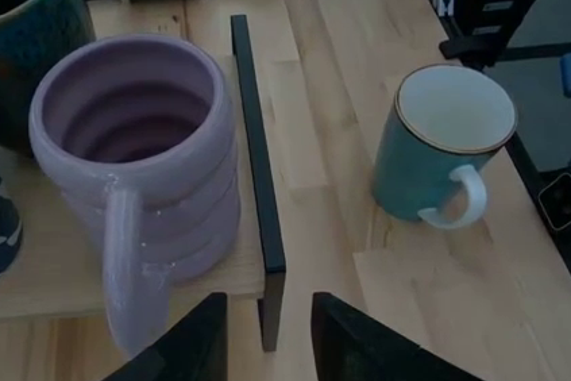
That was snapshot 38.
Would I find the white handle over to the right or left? right
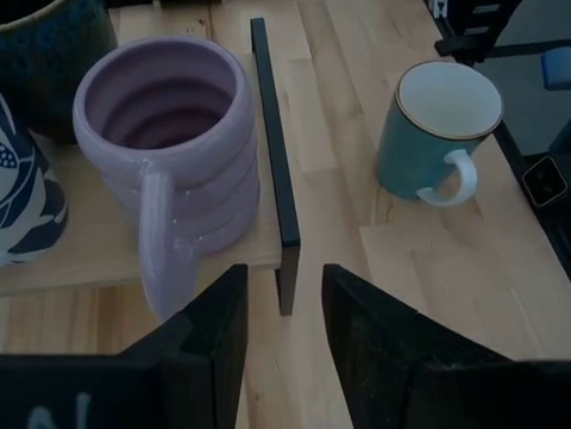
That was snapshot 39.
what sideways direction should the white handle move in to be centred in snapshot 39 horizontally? left
